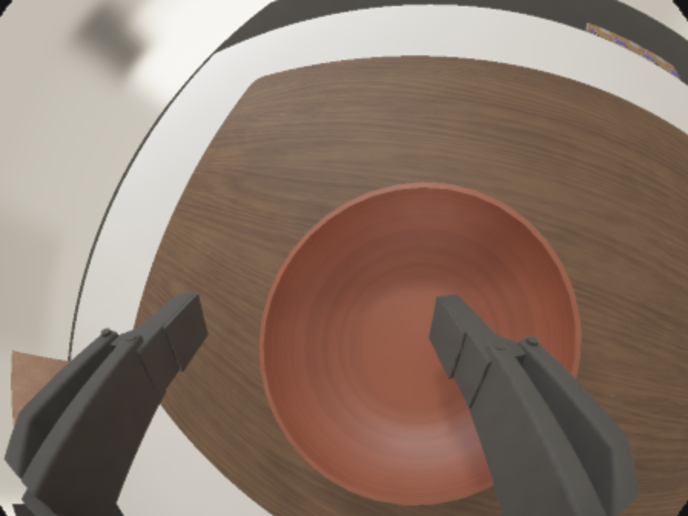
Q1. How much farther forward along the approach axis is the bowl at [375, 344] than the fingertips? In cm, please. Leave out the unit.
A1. 2.1

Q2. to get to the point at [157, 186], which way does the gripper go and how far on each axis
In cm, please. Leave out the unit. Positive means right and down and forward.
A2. [-28.1, -6.4, +26.5]

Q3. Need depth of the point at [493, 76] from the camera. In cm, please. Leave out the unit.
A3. 16.7

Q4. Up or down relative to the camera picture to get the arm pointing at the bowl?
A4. down

